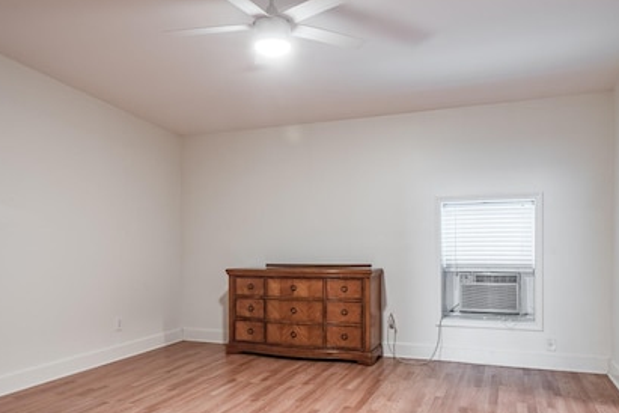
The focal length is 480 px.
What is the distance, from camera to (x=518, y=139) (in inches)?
187

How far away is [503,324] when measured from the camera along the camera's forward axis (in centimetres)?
460

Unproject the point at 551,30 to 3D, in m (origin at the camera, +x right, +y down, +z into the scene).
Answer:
(1.64, -1.18, 3.31)

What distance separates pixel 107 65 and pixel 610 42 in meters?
3.81

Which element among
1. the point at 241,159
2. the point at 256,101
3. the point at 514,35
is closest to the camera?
the point at 514,35

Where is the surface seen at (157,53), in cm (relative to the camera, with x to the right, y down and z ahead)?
(-115, -115, 373)

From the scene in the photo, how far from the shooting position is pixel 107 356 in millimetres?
4704

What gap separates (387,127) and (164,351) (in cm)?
348

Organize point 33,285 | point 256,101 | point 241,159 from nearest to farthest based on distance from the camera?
point 33,285 → point 256,101 → point 241,159

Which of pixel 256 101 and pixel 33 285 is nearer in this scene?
pixel 33 285

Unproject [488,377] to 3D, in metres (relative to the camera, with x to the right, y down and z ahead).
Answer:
(1.58, 1.51, 4.12)

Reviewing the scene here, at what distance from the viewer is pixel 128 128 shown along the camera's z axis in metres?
5.26

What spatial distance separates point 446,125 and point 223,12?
9.07ft

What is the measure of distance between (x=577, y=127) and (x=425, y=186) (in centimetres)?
150

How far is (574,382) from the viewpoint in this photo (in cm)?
396

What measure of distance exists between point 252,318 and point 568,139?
3.62m

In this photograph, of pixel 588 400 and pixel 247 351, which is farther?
pixel 247 351

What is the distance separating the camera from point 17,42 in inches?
142

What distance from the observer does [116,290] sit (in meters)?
4.94

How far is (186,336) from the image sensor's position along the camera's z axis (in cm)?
593

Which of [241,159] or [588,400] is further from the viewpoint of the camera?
[241,159]

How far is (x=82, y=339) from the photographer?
4.44m

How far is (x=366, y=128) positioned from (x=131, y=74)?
2.45 m
